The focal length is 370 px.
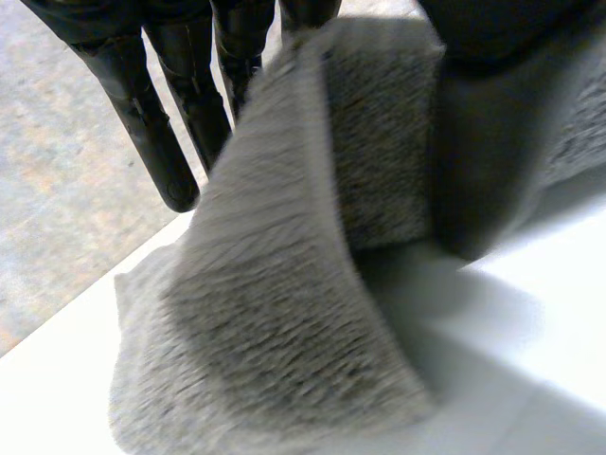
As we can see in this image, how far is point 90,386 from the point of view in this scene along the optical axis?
39.7 cm

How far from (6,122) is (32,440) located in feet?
1.22

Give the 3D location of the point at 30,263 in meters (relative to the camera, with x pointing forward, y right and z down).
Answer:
(0.491, -0.364, 0.043)

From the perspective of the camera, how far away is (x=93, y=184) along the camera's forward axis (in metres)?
0.51

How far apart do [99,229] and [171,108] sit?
202mm

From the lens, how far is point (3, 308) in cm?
48.4

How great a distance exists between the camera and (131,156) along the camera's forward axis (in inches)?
20.77

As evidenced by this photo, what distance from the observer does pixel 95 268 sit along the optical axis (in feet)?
1.73

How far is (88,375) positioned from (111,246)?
7.40 inches

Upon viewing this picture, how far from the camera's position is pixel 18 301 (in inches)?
19.32

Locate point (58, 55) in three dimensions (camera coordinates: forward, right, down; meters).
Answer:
(0.475, -0.317, -0.226)

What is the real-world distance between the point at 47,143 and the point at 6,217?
0.356 ft

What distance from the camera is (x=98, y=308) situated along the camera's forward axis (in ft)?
1.60

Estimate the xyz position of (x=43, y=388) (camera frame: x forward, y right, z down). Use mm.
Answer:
(421, -298, 180)

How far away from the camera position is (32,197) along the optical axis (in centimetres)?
48.3

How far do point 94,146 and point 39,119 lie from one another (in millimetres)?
68

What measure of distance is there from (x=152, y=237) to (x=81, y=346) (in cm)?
17.3

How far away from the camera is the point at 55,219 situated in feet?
1.63
